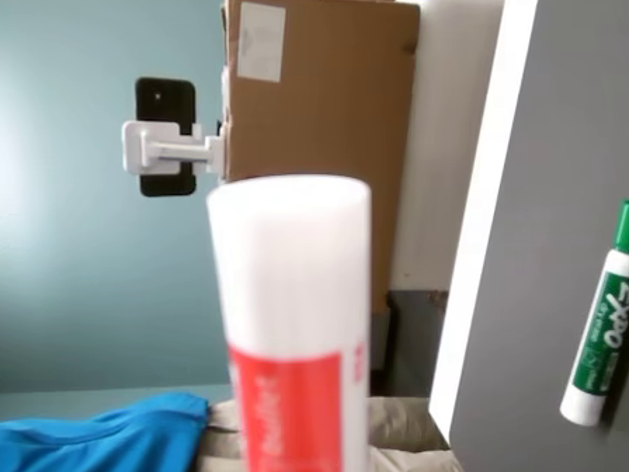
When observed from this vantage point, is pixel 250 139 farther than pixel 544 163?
Yes

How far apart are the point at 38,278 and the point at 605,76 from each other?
295.7cm

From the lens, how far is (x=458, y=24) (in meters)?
0.555

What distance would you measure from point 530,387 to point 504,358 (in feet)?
0.108

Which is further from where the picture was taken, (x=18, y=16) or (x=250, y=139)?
(x=18, y=16)

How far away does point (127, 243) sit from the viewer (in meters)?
2.680

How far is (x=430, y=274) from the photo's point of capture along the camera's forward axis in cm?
66.3

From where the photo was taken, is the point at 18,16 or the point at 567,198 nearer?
the point at 567,198

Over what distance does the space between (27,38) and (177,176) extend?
2.242 m

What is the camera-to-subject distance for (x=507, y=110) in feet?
1.122

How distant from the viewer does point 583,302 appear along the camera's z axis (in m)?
0.260

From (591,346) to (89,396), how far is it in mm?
3255

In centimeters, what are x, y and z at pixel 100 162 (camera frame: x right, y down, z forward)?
(-108.7, -37.3, 252.7)

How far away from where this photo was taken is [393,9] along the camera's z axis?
55.3 centimetres

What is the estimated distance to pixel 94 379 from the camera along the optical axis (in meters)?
2.934

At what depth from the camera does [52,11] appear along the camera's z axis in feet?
7.520

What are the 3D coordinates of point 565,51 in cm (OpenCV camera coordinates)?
(14.4, -10.6, 28.4)

